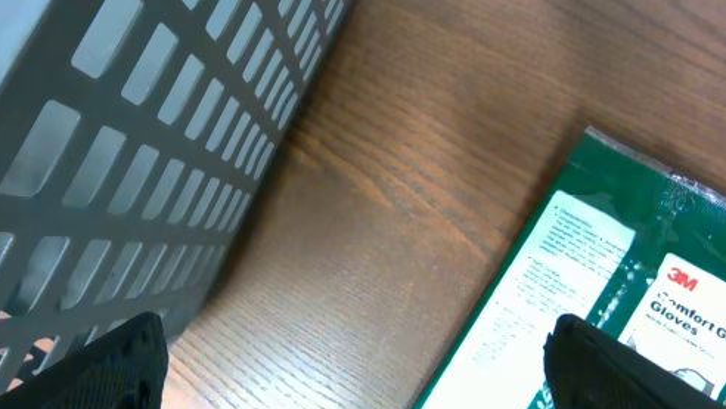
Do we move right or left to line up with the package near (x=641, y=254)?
My answer: right.
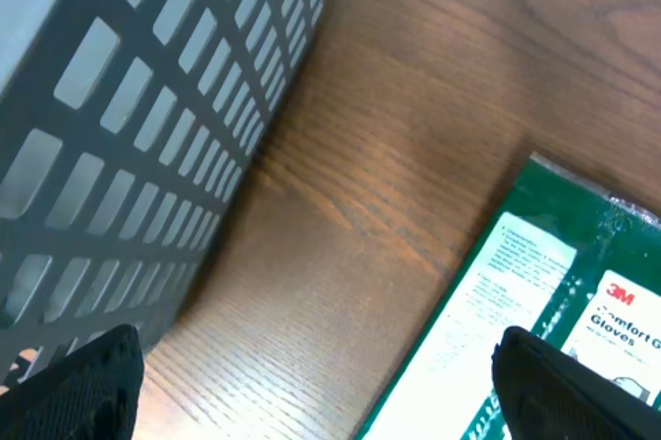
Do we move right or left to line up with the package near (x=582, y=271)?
My answer: right.
